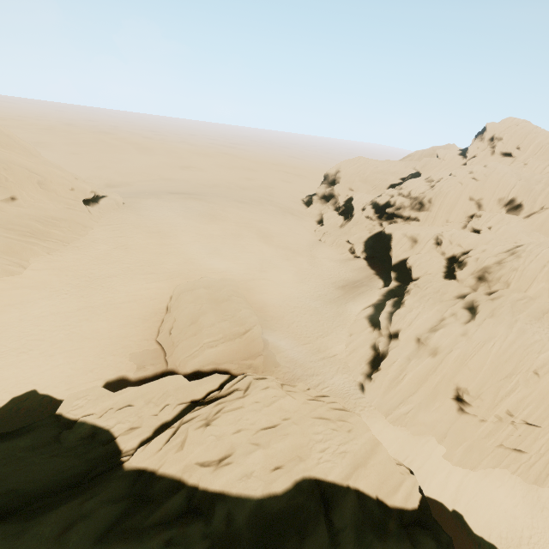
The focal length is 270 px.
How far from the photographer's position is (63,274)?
26.8 meters

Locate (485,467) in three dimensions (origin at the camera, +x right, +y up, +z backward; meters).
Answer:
(16.25, -14.93, -21.19)

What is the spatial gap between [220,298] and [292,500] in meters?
18.6

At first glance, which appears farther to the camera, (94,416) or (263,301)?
(263,301)

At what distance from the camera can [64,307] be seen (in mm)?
24359

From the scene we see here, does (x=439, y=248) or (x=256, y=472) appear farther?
(x=439, y=248)

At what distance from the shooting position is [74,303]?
81.6 feet

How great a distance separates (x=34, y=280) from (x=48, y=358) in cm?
868

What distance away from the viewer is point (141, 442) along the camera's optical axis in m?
10.7

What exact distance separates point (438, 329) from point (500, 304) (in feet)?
17.8

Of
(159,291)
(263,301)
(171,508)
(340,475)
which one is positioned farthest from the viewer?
(263,301)

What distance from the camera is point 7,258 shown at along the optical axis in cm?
2505

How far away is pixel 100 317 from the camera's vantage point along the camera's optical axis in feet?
80.7

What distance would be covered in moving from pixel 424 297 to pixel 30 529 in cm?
3152

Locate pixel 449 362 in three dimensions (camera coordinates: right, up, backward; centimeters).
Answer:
(1446, -728, -2273)

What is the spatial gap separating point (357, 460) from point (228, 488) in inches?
190

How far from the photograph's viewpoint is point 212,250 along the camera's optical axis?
3694 centimetres

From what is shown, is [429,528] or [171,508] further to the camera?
[429,528]

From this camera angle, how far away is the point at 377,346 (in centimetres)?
2819

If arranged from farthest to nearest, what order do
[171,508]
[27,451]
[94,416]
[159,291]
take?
[159,291], [94,416], [27,451], [171,508]

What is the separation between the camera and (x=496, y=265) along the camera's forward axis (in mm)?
28359

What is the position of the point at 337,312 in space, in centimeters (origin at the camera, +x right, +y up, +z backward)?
(781, -473, -3400)

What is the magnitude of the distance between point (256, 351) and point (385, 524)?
15.9 meters
